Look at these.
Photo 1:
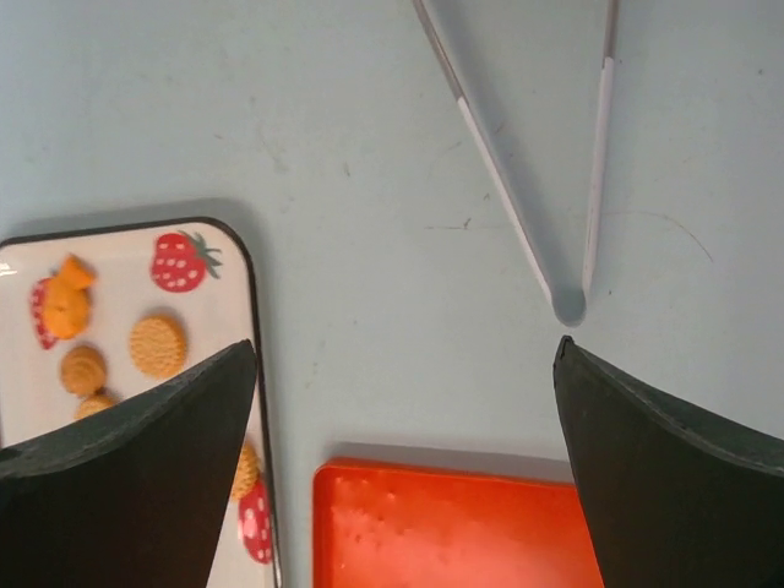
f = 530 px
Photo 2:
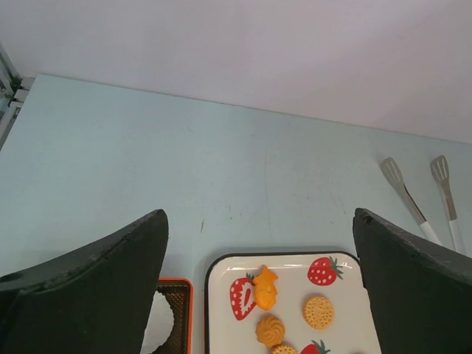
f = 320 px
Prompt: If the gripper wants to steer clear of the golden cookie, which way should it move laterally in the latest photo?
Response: Left

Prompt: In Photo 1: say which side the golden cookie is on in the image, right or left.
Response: Left

